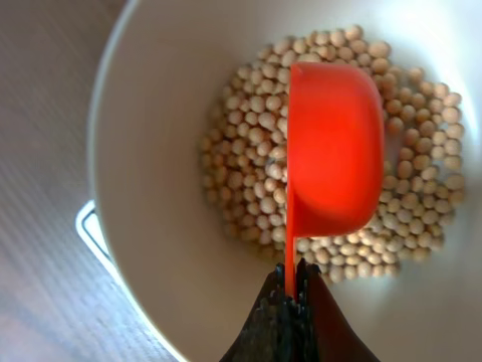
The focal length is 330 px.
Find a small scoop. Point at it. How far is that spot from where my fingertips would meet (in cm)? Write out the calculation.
Where the fingertips would meet: pixel (283, 299), depth ≈ 9.5 cm
Small scoop: pixel (334, 125), depth ≈ 9.8 cm
Ahead = object depth - fingertip depth = 9.8 - 9.5 = 0.3 cm
Right of the fingertips ≈ 1.5 cm
Down from the fingertips ≈ -5.1 cm
Distance = sqrt(ahead^2 + right^2 + down^2) = sqrt(0.3^2 + 1.5^2 + (-5.1)^2) = 5.3 cm
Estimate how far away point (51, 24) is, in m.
0.205
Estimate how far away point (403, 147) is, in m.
0.147
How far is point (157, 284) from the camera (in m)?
0.111
